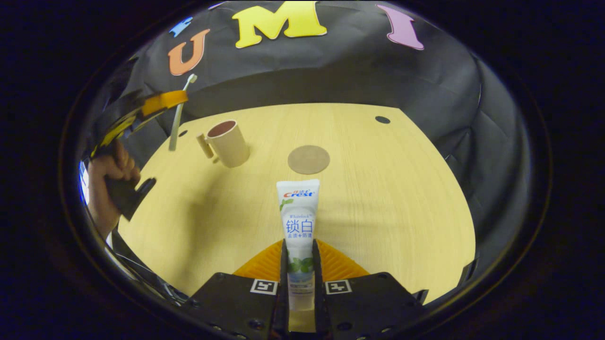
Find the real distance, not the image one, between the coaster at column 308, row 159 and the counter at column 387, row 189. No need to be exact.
0.17 metres
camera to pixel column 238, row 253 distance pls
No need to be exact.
0.19 metres
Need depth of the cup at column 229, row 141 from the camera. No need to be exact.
0.26 metres
